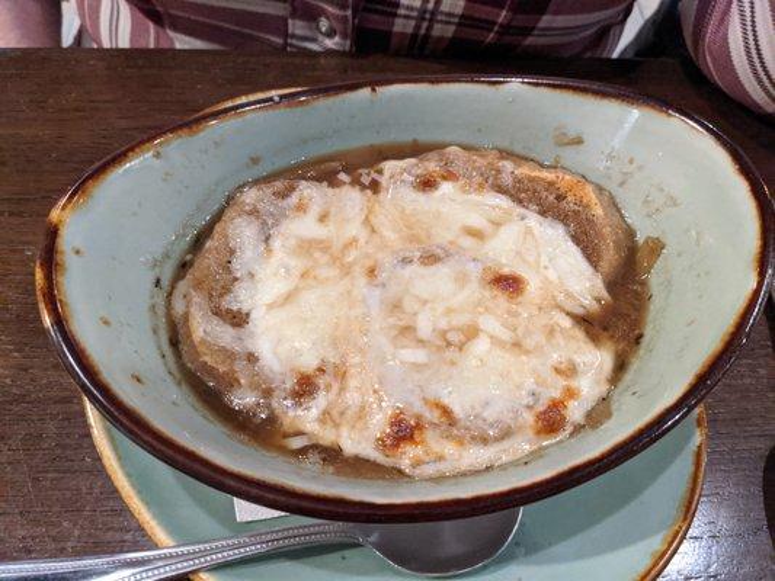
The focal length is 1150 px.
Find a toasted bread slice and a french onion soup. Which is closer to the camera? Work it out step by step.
Toasted bread slice: pixel (550, 201), depth ≈ 33.2 cm
French onion soup: pixel (415, 310), depth ≈ 30.0 cm
Compare the depths: 30.0 < 33.2
Answer: french onion soup
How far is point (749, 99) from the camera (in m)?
0.42
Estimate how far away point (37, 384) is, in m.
0.34
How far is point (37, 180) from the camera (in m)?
0.39
